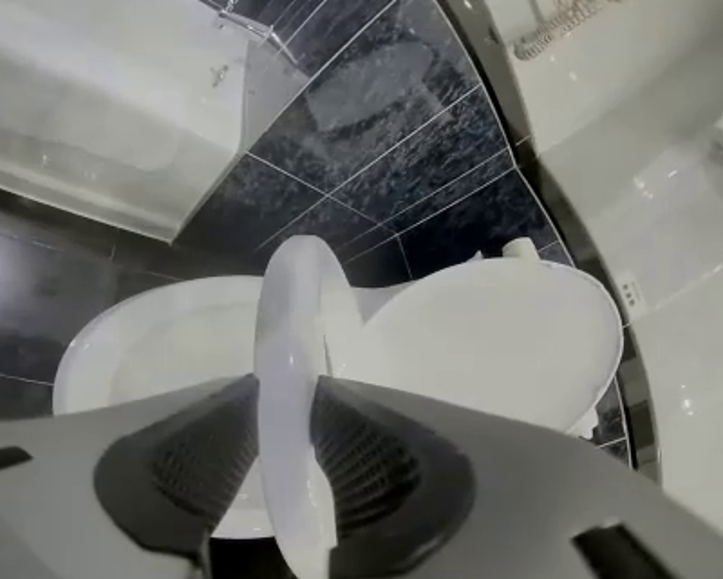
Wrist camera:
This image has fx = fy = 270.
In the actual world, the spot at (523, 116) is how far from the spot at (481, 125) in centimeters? 11.0
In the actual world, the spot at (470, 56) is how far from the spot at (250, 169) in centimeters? 46.1
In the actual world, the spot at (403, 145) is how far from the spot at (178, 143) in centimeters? 46.3
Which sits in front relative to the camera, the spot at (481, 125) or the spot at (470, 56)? spot at (470, 56)
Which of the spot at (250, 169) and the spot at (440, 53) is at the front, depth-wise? spot at (440, 53)
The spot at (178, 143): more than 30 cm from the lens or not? yes
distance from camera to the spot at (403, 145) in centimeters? 52.4
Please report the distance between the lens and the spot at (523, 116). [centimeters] 51.4
